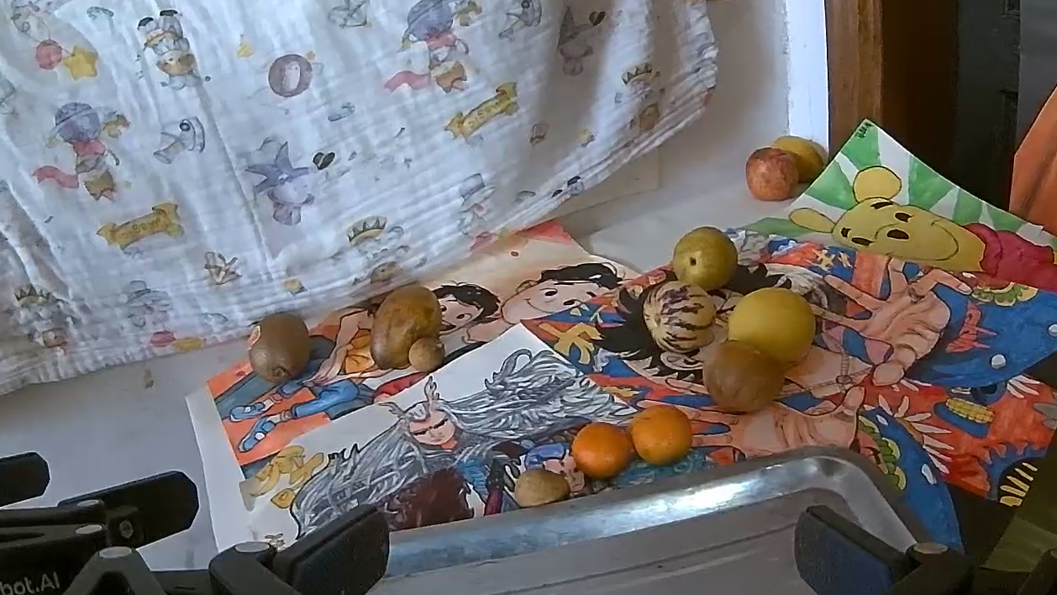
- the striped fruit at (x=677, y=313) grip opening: 5 centimetres
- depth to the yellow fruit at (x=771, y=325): 41 centimetres
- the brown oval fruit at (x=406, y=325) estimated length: 7 centimetres
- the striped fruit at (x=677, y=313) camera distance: 44 centimetres
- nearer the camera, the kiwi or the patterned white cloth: The patterned white cloth
